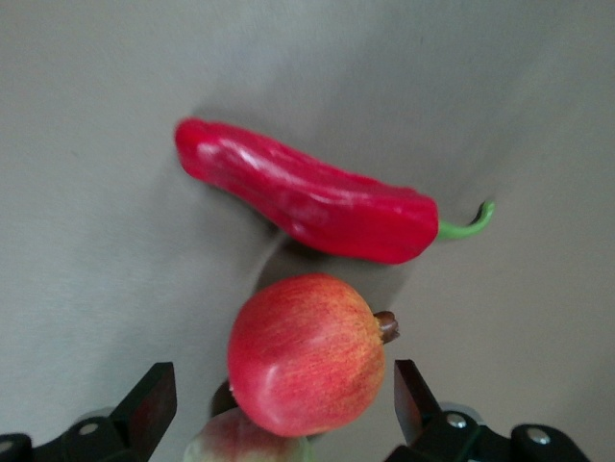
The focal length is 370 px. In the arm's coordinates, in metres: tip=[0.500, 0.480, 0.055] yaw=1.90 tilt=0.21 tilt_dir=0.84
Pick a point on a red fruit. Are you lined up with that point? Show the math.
Red fruit: at (305, 354)
Going straight down, the gripper lands at: (285, 368)
Gap right in the image ≈ 0.009 m
Gap up in the image ≈ 0.010 m
Image right, in the arm's axes = (cos(yaw), sin(yaw)) = (cos(1.90), sin(1.90)) = (-0.323, 0.946)
Image up, in the arm's axes = (-sin(yaw), cos(yaw)) = (-0.946, -0.323)
Move = gap right · image right + gap up · image up = 0.009 · (-0.323, 0.946) + 0.010 · (-0.946, -0.323) = (-0.012, 0.005) m
Goal = tip + move = (0.500, 0.480) + (-0.012, 0.005) = (0.488, 0.485) m
Length of the move = √((-0.012)² + 0.005²) = 0.013 m
Lined up (within 0.02 m)? 0.013 < 0.02, so yes
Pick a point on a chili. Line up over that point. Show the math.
Chili: at (305, 199)
Going straight down, the gripper lands at: (285, 368)
Gap right in the image ≈ 0.012 m
Gap up in the image ≈ 0.072 m
Image right, in the arm's axes = (cos(yaw), sin(yaw)) = (cos(1.90), sin(1.90)) = (-0.323, 0.946)
Image up, in the arm's axes = (-sin(yaw), cos(yaw)) = (-0.946, -0.323)
Move = gap right · image right + gap up · image up = 0.012 · (-0.323, 0.946) + 0.072 · (-0.946, -0.323) = (-0.072, -0.012) m
Goal = tip + move = (0.500, 0.480) + (-0.072, -0.012) = (0.428, 0.468) m
Length of the move = √((-0.072)² + (-0.012)²) = 0.073 m
Lined up before the move (within 0.02 m)? 0.073 ≥ 0.02, so no
